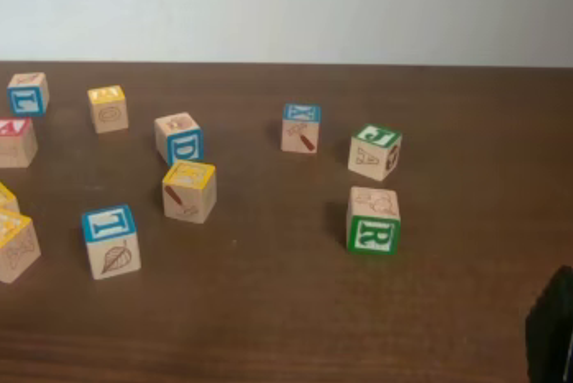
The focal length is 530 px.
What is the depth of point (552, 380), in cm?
8.6
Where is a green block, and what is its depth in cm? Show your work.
Position in the image: (373, 237)
Endpoints: (351, 233), (400, 237)
Size in pixels = √((400 − 351)² + (237 − 233)²) = 49 px
Real size ≈ 3.1 cm
Depth = focal length × real size / size in pixels = 530 × 3.1 / 49 = 33.5 cm
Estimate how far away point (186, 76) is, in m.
0.598
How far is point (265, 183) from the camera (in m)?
0.419
